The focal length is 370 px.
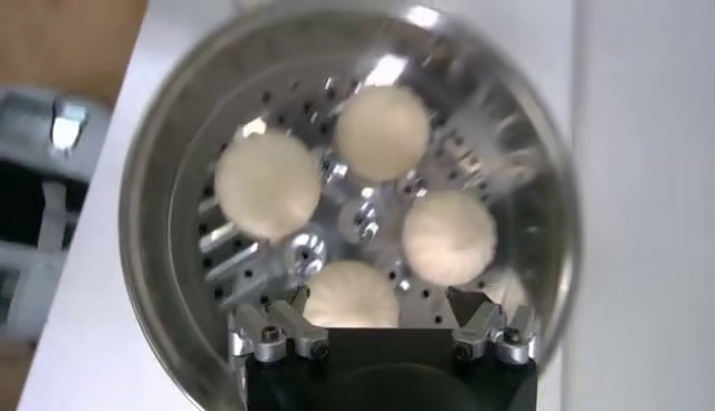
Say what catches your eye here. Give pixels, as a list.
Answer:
- baozi (352, 295)
- steamer (348, 194)

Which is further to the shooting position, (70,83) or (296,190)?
(70,83)

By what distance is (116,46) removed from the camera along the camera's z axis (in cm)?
109.6

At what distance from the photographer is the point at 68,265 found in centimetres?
37.7

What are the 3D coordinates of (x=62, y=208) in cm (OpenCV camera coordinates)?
(-63.4, -0.3, 77.6)

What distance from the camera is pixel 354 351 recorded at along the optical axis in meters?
0.152

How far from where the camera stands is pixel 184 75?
22.0 cm

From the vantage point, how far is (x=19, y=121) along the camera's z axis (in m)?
0.850

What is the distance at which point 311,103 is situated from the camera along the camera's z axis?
0.311 metres

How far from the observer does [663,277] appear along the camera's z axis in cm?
45.4

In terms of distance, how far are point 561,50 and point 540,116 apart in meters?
0.393

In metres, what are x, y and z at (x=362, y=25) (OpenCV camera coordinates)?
(0.001, -0.140, 0.280)

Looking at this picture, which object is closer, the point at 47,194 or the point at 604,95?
the point at 604,95

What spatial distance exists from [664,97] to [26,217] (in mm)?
1109

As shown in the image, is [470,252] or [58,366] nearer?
[470,252]

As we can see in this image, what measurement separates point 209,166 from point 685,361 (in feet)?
1.889

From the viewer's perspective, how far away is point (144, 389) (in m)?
0.371

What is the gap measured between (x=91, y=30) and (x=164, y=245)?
122.0 centimetres
